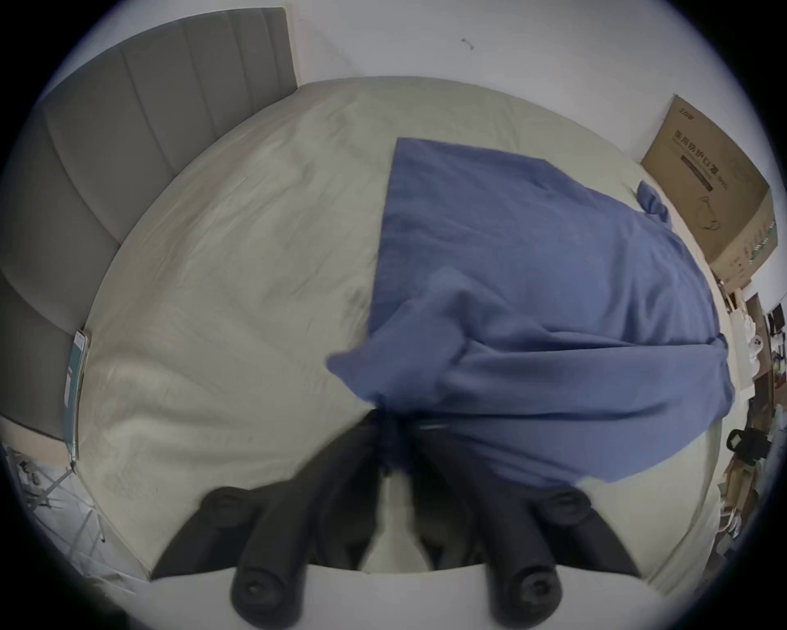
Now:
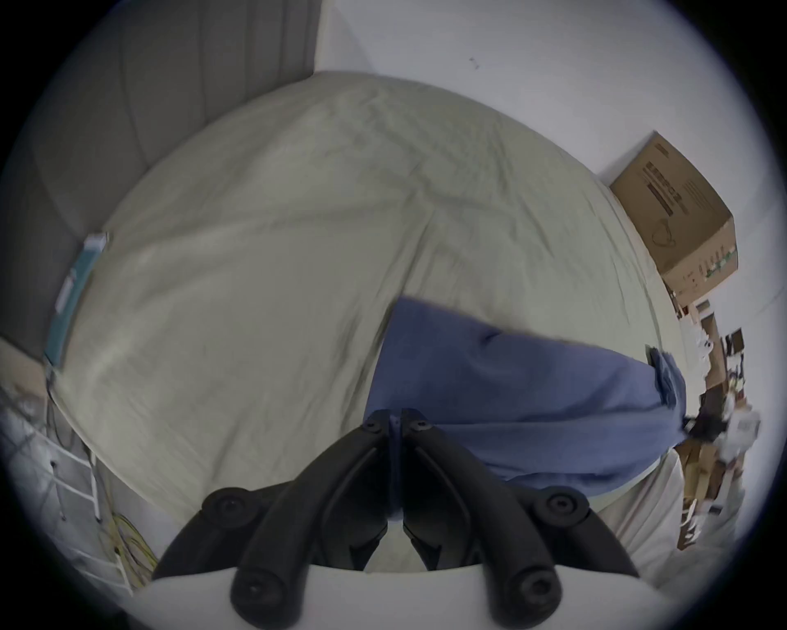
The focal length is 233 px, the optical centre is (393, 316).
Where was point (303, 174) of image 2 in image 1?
[227, 256]
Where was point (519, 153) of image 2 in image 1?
[537, 141]
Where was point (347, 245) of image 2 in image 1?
[260, 384]
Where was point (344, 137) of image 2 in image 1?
[289, 176]
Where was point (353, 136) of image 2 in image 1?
[301, 171]
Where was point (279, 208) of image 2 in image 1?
[196, 322]
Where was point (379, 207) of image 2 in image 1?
[309, 300]
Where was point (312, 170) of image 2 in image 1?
[237, 246]
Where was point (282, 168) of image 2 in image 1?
[209, 249]
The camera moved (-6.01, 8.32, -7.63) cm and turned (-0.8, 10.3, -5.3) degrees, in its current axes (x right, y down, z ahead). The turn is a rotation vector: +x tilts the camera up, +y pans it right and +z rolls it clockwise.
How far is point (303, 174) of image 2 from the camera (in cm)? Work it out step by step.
Match in image 1: (227, 256)
Lens distortion: too large to triangulate
Depth by eye ≈ 20.2 cm
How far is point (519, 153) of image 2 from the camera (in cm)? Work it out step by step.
Match in image 1: (537, 141)
Lens distortion: too large to triangulate
Depth by eye ≈ 39.1 cm
